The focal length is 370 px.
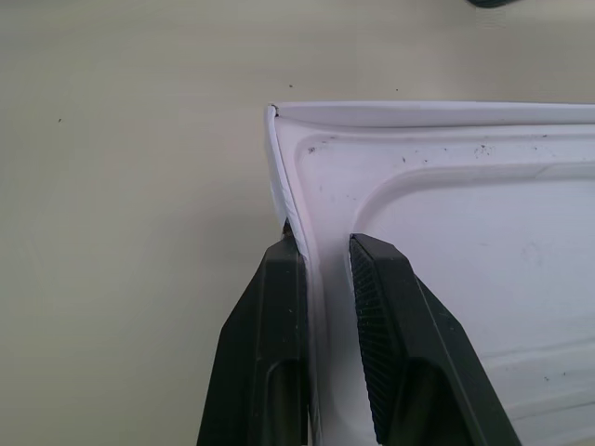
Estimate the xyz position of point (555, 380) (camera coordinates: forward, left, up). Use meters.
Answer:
(0.100, -0.073, -0.044)

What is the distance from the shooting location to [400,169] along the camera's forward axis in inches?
4.53

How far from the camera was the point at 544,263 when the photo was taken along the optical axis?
0.114 m

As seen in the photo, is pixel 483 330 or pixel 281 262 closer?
pixel 281 262

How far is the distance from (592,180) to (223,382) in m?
0.144

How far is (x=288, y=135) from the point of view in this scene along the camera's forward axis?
4.21 inches

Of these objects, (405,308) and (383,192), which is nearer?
(405,308)

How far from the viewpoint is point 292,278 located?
0.231 feet

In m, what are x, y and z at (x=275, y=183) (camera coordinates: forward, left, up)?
(0.102, 0.005, 0.011)

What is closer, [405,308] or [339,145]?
[405,308]

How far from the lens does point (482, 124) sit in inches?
4.86

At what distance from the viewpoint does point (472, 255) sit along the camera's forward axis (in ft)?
0.371

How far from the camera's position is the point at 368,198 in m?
0.110

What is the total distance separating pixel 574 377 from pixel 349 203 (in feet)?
0.260

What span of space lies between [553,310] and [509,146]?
2.17 inches

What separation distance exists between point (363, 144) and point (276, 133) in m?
0.028

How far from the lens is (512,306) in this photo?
0.107m

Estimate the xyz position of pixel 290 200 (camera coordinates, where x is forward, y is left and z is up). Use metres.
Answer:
(0.096, 0.001, 0.006)

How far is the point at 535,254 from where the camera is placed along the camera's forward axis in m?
0.115

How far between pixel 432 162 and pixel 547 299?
0.176ft
